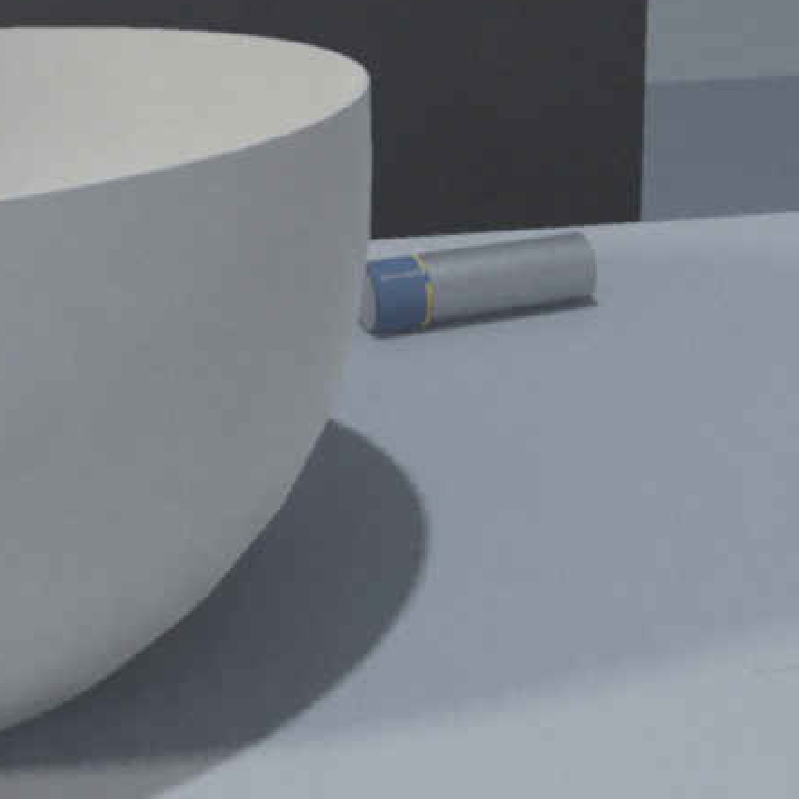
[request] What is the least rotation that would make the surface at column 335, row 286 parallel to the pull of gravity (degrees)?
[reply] 5 deg
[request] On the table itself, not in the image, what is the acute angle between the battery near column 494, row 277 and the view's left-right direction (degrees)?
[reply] 21 deg
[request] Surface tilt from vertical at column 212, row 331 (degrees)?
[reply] 4 deg
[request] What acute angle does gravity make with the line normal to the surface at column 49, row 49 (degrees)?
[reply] 90 deg
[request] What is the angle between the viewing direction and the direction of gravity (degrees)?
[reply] 68 deg
